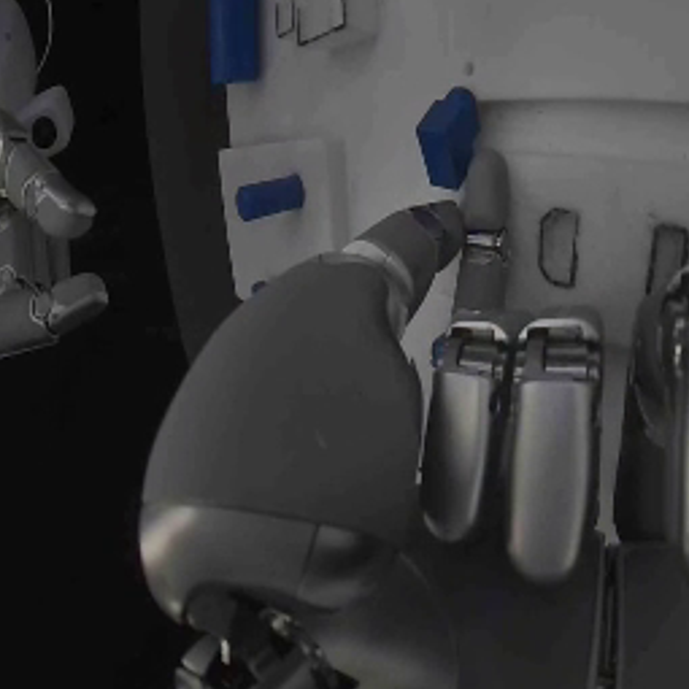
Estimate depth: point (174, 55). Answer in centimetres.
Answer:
Somewhere near 35.1cm.
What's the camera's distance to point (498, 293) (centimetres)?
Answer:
Looks like 12.1cm.
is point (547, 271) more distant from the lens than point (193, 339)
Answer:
No
